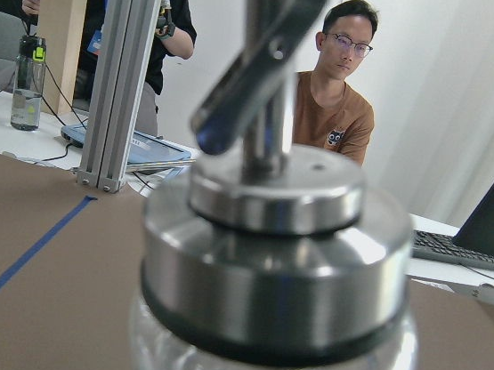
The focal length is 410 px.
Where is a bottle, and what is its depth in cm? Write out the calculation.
Location: (29, 72)
Edges: (23, 130), (33, 35)
Apparent size = sqrt((33 - 23)**2 + (130 - 35)**2) = 96 px
Physical size ~ 23.9 cm
Depth = focal length * physical size / apparent size = 410 * 23.9 / 96 = 102.1 cm
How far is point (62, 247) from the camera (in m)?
0.47
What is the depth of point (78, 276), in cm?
43.3
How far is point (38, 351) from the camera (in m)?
0.33
